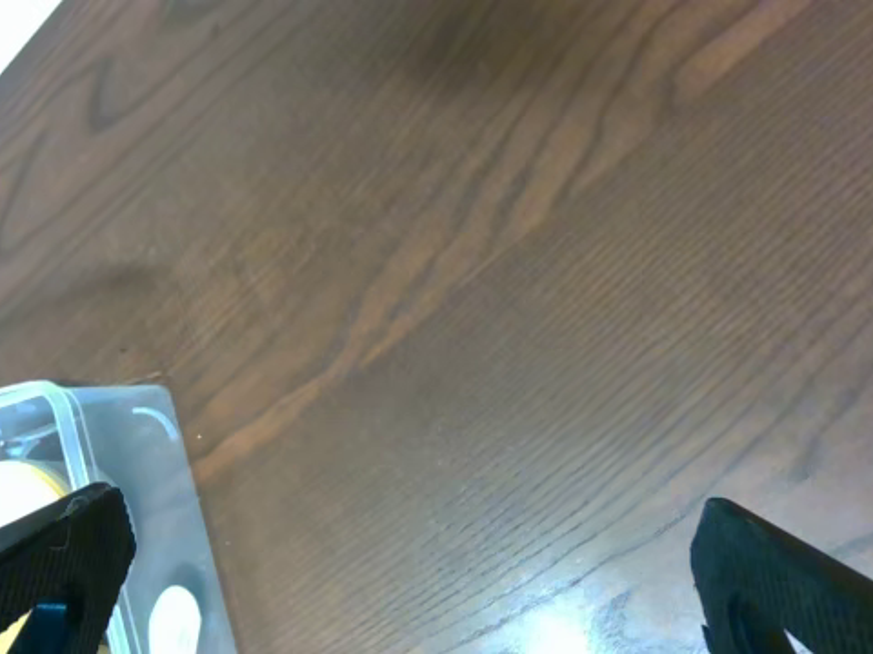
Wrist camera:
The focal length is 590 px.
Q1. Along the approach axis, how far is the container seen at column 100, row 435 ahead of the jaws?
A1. Estimated 0.185 metres.

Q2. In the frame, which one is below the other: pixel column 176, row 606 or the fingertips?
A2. Pixel column 176, row 606 appears below the fingertips in the frame.

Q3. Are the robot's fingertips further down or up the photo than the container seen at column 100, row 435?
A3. In the photo, the robot's fingertips appear further down.

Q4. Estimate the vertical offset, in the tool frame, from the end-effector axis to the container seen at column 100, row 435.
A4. Move 0.111 metres down.

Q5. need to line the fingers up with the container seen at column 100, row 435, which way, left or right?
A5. Left, judging by the image.

